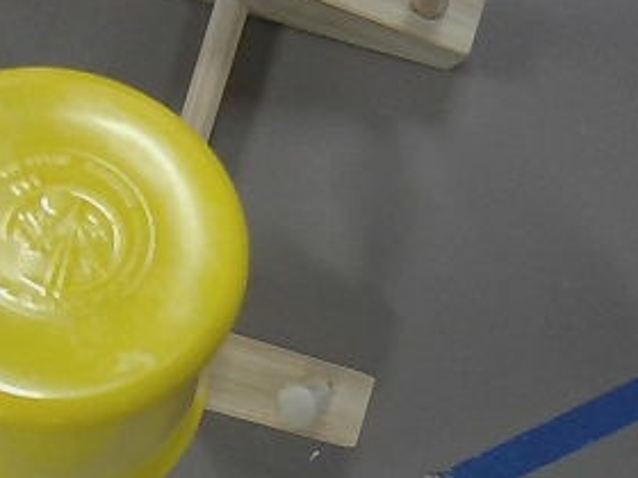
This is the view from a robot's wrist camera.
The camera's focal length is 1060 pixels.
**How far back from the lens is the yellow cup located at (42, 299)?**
17.2cm

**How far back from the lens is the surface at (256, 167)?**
28.1cm

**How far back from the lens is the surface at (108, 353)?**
17.1cm

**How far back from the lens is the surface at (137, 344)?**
17.3cm

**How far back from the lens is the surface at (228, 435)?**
27.5cm

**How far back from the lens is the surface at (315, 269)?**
27.8cm

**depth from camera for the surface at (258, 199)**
28.1cm

